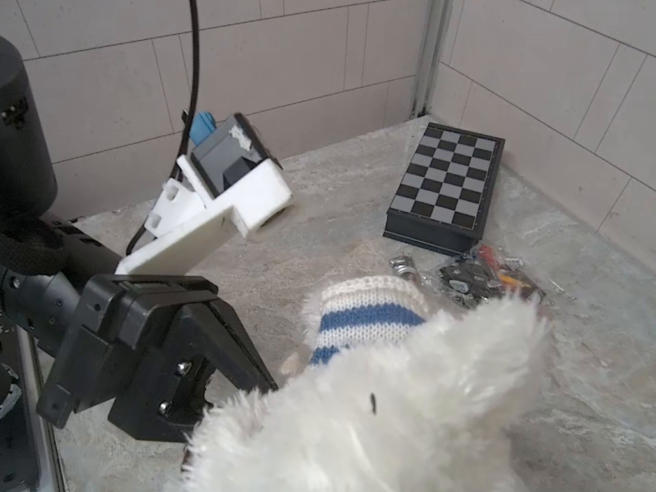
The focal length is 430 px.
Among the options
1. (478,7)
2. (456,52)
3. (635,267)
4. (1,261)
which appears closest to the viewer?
(1,261)

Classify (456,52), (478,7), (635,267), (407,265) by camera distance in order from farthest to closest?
(456,52) > (478,7) > (635,267) > (407,265)

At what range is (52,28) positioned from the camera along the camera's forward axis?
0.55m

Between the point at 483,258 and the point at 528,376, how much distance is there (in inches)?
18.29

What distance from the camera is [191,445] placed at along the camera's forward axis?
112mm

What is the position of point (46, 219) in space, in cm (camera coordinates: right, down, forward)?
(-14.4, -1.2, 22.1)

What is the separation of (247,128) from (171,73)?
516mm

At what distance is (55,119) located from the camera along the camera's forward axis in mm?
598

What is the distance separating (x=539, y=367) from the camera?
0.369 ft

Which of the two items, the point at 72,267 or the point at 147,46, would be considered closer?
the point at 72,267

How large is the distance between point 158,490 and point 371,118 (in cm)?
71.7

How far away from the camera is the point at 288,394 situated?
0.353 feet

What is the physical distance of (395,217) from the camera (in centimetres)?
59.1

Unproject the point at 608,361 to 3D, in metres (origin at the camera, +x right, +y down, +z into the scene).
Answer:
(0.311, 0.122, 0.472)

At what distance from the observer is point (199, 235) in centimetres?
20.4

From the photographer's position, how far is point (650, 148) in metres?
0.58

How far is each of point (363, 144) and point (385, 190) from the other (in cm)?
12.8

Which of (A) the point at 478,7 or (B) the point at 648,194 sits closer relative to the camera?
(B) the point at 648,194

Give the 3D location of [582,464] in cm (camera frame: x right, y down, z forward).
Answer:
(24.0, 19.3, 38.6)

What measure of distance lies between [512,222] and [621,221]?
0.483ft

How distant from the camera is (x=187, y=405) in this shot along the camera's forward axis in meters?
0.21

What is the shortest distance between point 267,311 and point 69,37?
40.1cm

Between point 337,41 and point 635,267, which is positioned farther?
point 337,41
